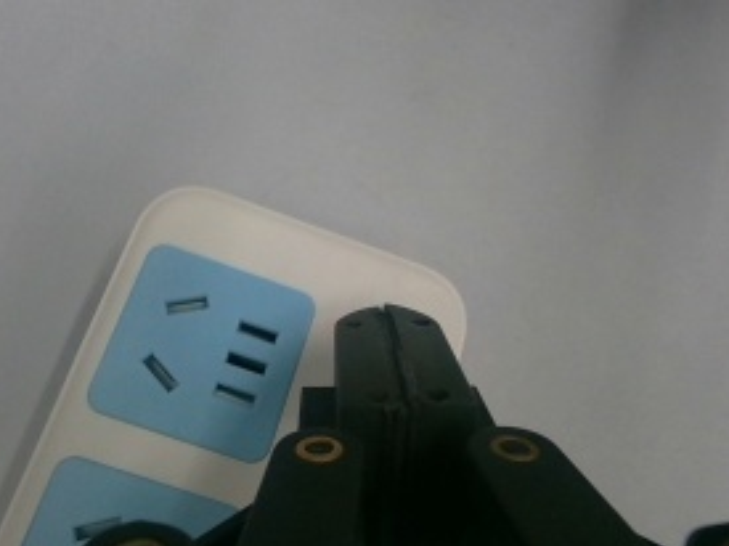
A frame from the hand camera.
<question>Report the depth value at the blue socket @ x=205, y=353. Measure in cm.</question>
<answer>~10.9 cm.</answer>
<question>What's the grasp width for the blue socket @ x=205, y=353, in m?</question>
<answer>~0.034 m.</answer>
